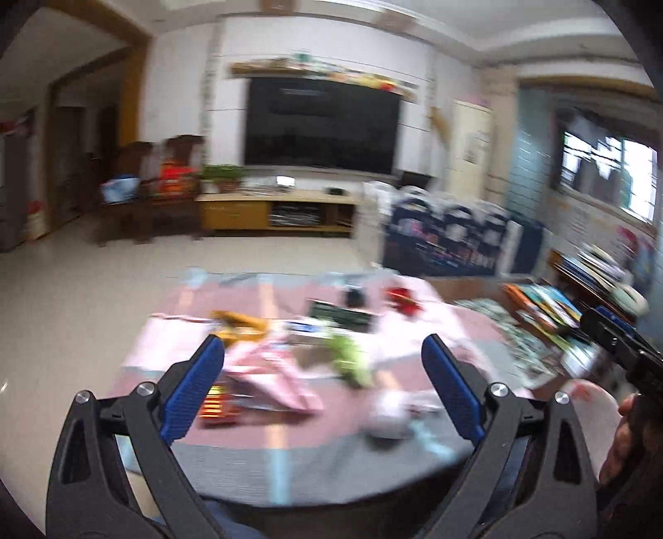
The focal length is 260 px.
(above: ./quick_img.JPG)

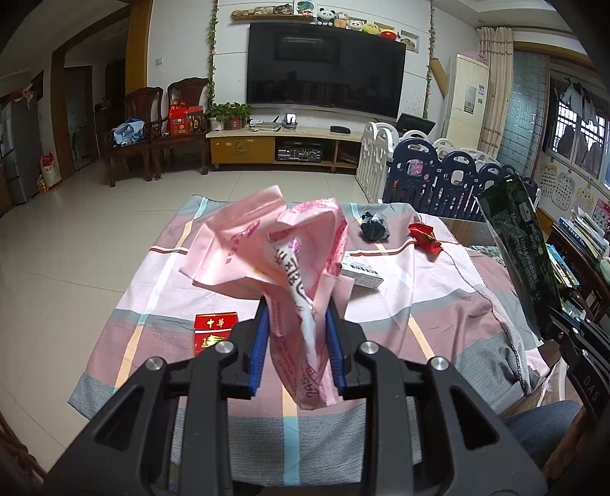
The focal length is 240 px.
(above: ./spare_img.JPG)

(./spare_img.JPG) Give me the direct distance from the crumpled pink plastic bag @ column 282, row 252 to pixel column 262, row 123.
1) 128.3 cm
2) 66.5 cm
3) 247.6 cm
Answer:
3
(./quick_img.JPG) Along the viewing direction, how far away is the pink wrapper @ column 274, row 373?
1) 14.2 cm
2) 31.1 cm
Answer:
2
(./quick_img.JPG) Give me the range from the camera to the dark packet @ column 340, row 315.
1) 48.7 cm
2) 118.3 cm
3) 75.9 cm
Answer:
1
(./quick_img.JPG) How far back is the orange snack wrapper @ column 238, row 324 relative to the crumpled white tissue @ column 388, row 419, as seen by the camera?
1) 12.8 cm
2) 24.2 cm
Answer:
1
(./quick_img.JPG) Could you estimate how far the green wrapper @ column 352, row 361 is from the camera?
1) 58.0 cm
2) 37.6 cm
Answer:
2
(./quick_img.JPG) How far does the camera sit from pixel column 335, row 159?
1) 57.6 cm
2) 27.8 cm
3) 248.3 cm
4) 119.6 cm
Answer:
3
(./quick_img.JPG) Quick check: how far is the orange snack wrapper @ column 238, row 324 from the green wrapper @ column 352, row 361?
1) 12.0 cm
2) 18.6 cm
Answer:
2
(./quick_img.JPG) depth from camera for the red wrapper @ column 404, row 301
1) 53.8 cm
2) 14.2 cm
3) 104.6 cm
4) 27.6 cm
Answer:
1
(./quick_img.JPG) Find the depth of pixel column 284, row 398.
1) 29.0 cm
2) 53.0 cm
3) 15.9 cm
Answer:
1
